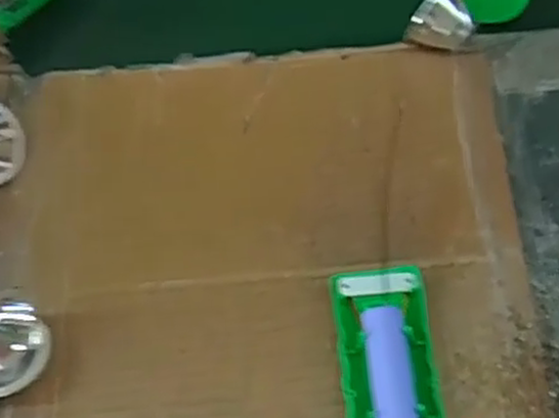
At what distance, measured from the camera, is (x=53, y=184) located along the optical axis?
40.5cm

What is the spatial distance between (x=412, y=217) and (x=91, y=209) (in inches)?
6.73

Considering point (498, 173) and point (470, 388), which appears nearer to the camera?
point (470, 388)

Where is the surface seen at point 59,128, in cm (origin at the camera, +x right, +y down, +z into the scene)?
(-11.9, -4.4, 41.3)

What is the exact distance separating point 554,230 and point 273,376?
0.523 feet

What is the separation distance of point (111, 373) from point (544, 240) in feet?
0.741

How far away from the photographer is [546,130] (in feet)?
1.268

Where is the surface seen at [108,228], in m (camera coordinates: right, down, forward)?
(-0.091, 0.010, 0.403)

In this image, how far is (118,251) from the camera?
15.75 inches

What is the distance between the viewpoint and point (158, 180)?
0.413 meters

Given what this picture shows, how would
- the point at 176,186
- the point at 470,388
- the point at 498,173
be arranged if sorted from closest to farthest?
the point at 470,388 < the point at 498,173 < the point at 176,186

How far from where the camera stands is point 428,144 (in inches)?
15.00

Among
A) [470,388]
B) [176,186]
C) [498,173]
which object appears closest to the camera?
[470,388]

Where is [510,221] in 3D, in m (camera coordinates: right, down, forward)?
(0.117, 0.006, 0.364)

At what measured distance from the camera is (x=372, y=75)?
408mm

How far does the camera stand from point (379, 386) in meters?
0.316

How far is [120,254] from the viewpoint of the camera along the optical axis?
0.399 metres

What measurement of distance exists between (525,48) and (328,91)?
11.2cm

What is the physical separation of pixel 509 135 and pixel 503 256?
0.233 ft

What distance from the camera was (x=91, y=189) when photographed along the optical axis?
40.7 centimetres

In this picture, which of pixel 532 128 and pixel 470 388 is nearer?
pixel 470 388

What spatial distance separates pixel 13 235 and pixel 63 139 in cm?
5.9

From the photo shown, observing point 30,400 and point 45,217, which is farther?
point 45,217
